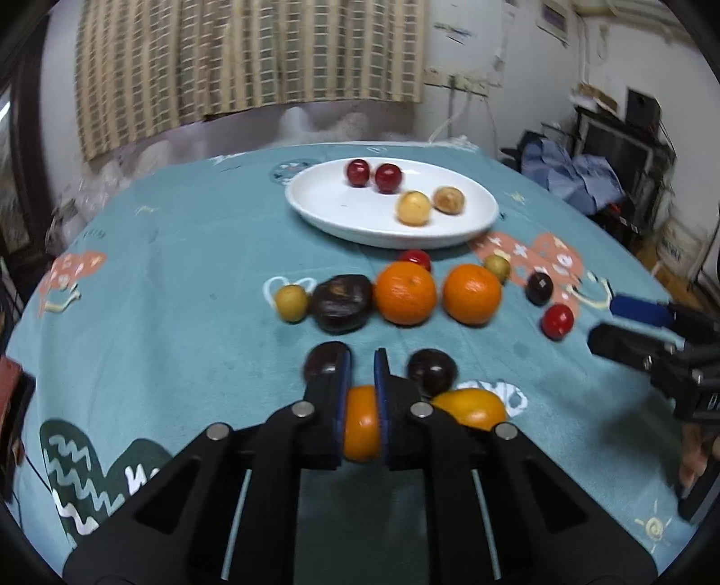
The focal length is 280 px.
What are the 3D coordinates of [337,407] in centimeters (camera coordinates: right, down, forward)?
(-0.7, 3.9, 8.3)

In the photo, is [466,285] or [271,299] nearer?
[466,285]

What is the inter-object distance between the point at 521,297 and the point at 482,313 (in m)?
0.072

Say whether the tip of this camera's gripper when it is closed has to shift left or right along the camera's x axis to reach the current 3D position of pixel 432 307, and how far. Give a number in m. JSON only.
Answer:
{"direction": "right", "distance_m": 0.049}

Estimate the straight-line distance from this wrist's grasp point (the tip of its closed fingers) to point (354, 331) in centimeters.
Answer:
5.8

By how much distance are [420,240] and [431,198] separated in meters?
0.125

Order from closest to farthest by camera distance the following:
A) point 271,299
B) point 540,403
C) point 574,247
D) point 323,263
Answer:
1. point 540,403
2. point 271,299
3. point 323,263
4. point 574,247

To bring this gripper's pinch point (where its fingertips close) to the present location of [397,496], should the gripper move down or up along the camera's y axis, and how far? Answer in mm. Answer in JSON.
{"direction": "down", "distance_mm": 68}

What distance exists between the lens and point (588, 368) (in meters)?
0.153

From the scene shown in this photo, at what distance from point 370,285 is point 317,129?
1024 millimetres

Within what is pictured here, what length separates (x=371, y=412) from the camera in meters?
0.105

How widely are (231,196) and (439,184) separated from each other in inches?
12.15

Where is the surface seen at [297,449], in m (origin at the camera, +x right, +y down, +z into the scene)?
(-0.017, 0.044, 0.064)

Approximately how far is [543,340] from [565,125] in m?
1.647

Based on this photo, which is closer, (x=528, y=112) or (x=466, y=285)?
(x=466, y=285)

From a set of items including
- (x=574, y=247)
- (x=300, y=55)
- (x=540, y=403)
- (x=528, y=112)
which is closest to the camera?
(x=540, y=403)

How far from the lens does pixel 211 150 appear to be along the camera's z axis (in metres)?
0.909

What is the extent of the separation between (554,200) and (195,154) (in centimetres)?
120.7

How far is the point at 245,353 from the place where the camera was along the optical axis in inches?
6.61

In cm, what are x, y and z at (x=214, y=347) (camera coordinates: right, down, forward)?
(-10.0, 4.2, 16.8)

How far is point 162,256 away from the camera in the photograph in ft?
0.798

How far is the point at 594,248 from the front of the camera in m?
0.282

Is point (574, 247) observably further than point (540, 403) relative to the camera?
Yes

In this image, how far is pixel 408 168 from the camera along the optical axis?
0.407 metres

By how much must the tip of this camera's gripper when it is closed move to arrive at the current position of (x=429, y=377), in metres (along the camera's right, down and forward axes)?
(0.037, 0.014, 0.008)

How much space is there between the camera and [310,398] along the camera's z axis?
0.287ft

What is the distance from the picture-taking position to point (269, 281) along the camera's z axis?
0.224 meters
